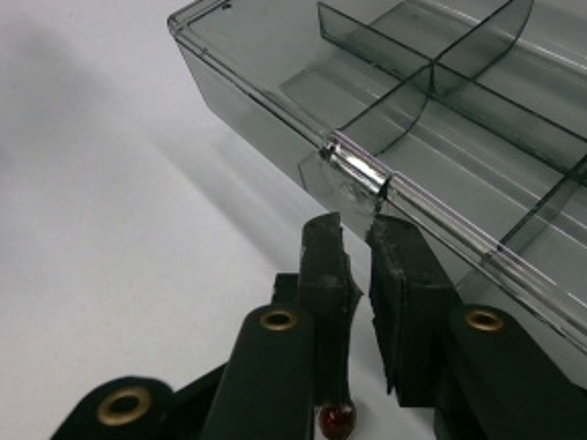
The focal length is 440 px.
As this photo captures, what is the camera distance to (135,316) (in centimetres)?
14.8

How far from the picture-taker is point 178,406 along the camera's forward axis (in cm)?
6.0

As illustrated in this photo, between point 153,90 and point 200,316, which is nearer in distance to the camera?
point 200,316

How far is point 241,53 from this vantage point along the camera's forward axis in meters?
0.170

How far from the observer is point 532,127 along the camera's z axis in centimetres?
13.5

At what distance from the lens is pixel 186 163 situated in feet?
0.597

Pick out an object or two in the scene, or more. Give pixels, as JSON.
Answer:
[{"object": "clear grey compartment box", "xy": [522, 153]}]

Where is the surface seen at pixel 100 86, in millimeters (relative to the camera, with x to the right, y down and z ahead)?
(-94, -65, 223)

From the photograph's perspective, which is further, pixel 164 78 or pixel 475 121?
pixel 164 78

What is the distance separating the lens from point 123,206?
6.93 inches

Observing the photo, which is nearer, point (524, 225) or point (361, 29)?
point (524, 225)

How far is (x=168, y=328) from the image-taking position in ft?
0.471

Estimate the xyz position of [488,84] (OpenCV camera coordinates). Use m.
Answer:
(0.077, -0.054, 0.171)

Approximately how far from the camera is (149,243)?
0.538 ft

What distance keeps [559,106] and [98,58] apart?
0.716ft

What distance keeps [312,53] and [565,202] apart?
0.119 metres

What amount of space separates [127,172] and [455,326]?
0.157 meters
